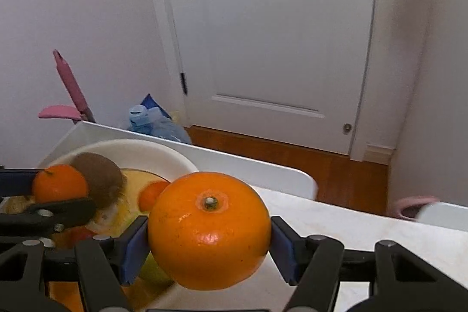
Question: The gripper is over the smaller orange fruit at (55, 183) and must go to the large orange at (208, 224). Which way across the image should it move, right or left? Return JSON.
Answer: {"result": "right"}

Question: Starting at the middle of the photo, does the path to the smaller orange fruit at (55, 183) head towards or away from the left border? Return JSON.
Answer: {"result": "towards"}

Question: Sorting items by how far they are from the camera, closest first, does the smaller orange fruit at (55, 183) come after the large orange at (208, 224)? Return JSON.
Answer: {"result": "yes"}

